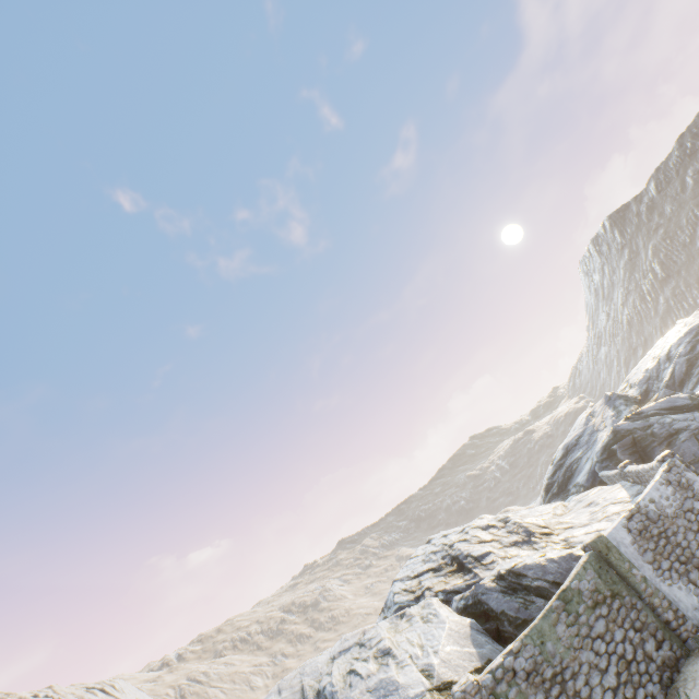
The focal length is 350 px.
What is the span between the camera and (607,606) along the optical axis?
10.4 m

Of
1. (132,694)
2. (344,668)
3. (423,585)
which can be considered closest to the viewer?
(344,668)

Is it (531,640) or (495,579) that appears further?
(495,579)

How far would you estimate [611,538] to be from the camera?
11.7 m

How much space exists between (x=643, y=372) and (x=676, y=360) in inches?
151

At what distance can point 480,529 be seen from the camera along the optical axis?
2164 cm

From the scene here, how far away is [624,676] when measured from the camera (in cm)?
936

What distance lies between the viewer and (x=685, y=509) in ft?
41.8

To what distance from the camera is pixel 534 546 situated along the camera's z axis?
702 inches

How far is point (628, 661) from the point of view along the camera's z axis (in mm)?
9594

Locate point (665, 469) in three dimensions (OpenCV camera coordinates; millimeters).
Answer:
(12468, 4716, 13781)

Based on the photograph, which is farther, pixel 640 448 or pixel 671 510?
pixel 640 448

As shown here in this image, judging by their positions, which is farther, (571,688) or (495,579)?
(495,579)

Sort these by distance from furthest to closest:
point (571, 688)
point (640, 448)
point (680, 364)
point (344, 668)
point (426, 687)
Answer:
1. point (680, 364)
2. point (640, 448)
3. point (344, 668)
4. point (426, 687)
5. point (571, 688)

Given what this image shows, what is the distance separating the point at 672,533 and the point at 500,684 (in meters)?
8.21

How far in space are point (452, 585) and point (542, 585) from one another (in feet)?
17.8

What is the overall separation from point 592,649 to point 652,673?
5.15 feet

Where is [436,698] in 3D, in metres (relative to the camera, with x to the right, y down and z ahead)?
(2.43, 9.77, 9.79)

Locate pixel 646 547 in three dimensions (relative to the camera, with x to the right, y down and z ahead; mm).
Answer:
(9903, 6620, 11672)

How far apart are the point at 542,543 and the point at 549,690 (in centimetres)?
994

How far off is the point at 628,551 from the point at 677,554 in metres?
1.73

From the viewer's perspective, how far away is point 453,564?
63.8 feet

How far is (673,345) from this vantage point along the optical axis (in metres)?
31.4
